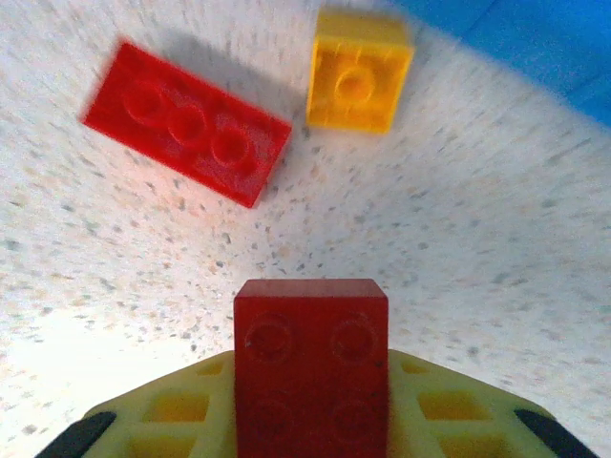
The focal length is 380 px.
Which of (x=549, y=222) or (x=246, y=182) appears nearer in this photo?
(x=246, y=182)

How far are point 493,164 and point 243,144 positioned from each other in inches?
3.91

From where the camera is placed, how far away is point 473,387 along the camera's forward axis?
69mm

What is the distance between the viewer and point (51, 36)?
0.143 meters

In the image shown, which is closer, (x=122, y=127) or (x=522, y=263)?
(x=122, y=127)

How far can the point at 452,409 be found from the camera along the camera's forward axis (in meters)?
0.068

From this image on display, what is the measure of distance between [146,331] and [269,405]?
0.090 m

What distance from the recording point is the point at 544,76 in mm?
119

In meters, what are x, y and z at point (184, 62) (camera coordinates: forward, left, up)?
(0.145, 0.048, 0.067)

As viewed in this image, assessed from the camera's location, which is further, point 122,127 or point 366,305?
point 122,127

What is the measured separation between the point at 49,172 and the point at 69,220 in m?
0.020

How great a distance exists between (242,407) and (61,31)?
158 mm

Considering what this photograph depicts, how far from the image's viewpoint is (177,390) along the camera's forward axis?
71 mm

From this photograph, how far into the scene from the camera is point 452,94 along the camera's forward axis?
0.486 feet

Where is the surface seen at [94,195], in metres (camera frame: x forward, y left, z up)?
(0.145, 0.083, 0.015)

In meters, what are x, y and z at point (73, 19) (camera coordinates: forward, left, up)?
(0.143, 0.090, 0.082)

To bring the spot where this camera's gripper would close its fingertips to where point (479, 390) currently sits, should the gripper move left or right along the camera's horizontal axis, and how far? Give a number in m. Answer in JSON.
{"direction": "right", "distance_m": 0.030}

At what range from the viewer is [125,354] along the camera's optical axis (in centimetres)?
14.8

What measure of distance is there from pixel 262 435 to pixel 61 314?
0.114 metres

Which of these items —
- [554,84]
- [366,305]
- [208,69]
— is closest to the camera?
[366,305]

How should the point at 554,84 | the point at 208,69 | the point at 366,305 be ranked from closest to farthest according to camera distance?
the point at 366,305, the point at 554,84, the point at 208,69

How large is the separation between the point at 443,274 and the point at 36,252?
0.162 m

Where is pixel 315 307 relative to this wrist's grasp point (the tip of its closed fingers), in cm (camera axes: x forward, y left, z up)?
(-1.6, 0.0, 1.9)

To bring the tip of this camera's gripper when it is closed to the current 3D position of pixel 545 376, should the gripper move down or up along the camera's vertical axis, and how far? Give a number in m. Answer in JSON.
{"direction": "down", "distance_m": 0.025}

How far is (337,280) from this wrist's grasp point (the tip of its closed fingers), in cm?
2.4

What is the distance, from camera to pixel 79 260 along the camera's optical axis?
5.75 inches

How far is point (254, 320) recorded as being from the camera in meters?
0.077
